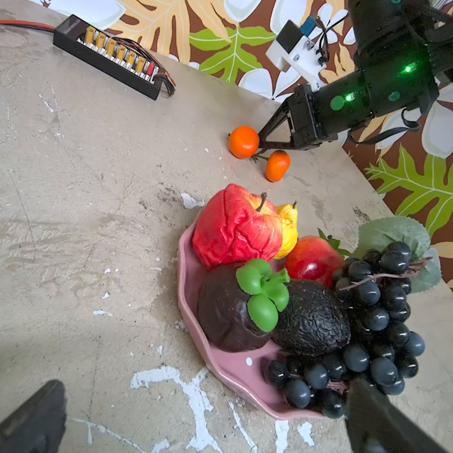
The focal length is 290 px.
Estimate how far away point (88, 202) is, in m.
0.25
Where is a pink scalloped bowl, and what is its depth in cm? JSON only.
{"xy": [261, 396], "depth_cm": 21.6}
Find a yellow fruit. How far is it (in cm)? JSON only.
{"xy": [290, 215], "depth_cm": 27.5}
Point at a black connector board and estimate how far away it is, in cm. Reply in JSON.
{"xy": [78, 38], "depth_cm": 36.4}
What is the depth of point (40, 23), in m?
0.38
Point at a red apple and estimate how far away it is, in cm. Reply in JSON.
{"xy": [238, 233], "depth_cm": 22.5}
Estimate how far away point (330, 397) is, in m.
0.21
